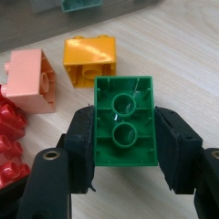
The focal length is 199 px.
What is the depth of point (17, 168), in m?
0.108
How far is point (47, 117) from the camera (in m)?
0.140
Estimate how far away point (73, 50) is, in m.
0.120
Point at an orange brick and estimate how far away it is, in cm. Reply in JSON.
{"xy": [90, 59], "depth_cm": 11.8}
